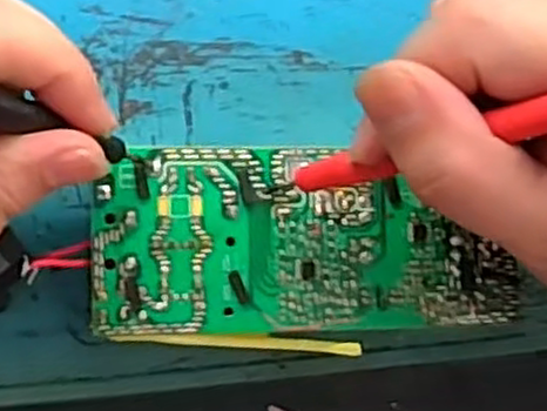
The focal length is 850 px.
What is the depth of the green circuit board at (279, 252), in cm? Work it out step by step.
Edge pixels: (89, 268), (517, 262)
Physical size ~ 13.7 cm
Size in pixels = sqrt((517 - 89)**2 + (268 - 262)**2) = 428 px
Depth = focal length * physical size / size in pixels = 850 * 13.7 / 428 = 27.2 cm
